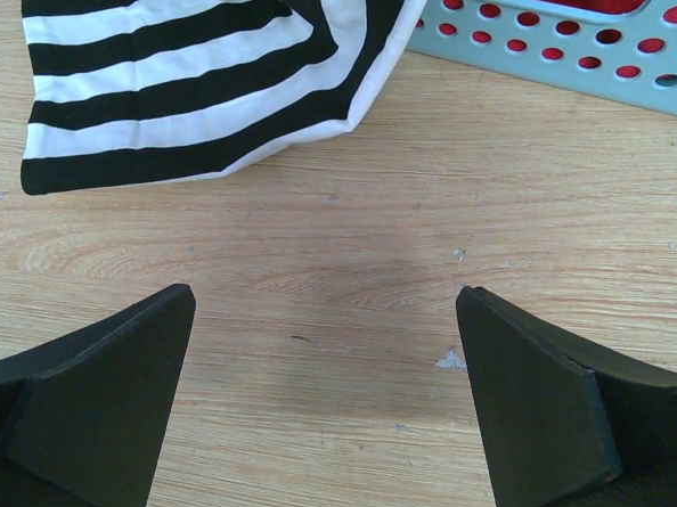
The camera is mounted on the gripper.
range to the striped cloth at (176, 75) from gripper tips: 14.2 cm
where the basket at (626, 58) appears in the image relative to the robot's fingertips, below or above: above
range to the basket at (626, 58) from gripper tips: 15.3 cm
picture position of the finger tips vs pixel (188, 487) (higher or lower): higher
